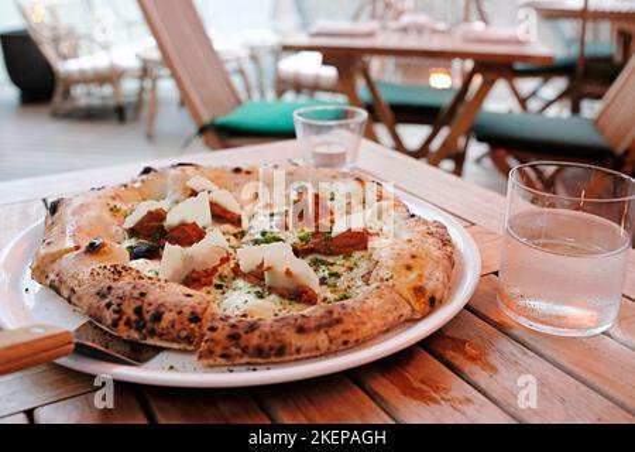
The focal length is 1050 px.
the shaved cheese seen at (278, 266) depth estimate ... 28.5 inches
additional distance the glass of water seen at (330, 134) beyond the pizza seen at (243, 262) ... 11.9 inches
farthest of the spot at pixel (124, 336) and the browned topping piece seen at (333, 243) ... The browned topping piece seen at (333, 243)
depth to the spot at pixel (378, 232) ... 32.8 inches
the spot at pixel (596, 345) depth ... 28.5 inches
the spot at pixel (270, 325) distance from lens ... 26.5 inches
